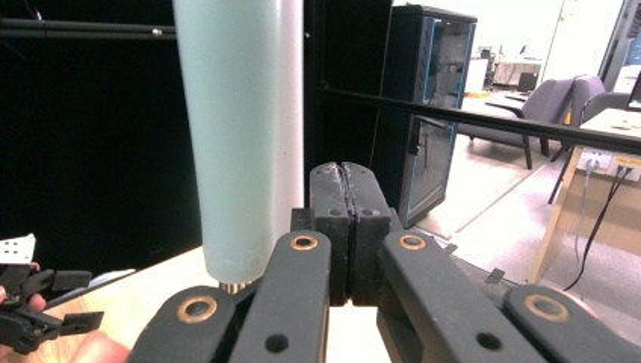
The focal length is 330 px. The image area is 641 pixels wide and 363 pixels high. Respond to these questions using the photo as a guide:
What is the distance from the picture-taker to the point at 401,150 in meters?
1.531

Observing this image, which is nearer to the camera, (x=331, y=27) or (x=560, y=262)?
(x=331, y=27)

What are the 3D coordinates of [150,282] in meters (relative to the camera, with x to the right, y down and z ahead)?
(-0.269, 0.161, 0.520)

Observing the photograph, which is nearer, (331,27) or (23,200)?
(23,200)

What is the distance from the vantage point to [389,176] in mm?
1609

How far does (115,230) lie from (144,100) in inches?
17.63

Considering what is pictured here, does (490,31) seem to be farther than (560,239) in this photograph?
Yes

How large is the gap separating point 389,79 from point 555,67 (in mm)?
3148

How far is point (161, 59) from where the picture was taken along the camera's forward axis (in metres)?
1.022

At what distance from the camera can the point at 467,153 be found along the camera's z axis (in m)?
3.198

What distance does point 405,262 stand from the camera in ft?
0.220

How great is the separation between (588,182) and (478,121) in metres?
0.555

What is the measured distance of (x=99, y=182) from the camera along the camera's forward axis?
3.349 ft

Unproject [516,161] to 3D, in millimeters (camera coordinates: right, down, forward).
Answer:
(1800, -184, 2992)

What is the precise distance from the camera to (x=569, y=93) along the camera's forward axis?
280.5 centimetres

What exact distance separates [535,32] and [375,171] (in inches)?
133.74

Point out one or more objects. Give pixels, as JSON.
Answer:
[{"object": "green handle", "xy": [235, 136]}]

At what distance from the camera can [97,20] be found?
0.886 meters
